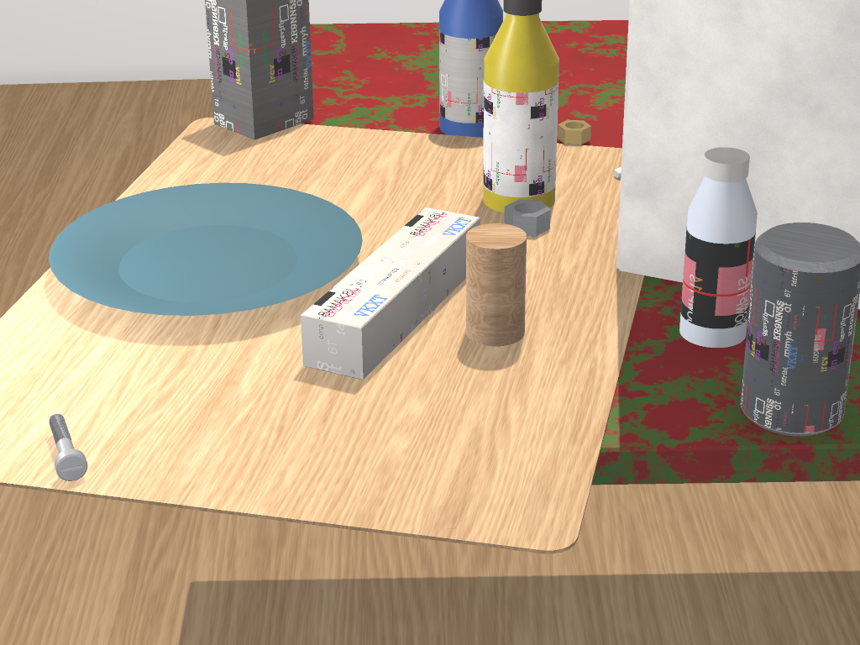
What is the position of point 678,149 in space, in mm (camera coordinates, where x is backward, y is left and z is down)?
(-1189, -178, -125)

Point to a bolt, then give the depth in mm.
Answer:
(67, 456), 994 mm

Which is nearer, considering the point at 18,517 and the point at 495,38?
the point at 495,38

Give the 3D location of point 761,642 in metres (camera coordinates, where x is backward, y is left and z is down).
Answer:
(-1.948, -0.390, 0.377)

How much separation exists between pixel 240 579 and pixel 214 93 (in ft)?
2.51

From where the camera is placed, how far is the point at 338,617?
199.7 centimetres

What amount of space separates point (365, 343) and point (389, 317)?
35 millimetres

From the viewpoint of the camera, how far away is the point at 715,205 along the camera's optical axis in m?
1.11

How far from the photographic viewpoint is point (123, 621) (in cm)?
199.4

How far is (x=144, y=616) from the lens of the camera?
2.00 m

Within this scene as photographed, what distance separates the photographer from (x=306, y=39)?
150.0 cm

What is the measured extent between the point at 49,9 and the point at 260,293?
2.59 meters

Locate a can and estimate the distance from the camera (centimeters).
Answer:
(800,328), 100.7 centimeters

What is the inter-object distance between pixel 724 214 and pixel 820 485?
1.22m

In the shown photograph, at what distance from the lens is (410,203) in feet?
4.49

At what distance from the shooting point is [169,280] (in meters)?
1.24

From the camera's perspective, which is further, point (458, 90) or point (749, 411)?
point (458, 90)

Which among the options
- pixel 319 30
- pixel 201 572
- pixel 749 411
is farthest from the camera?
pixel 201 572

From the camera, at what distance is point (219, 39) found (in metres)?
1.48
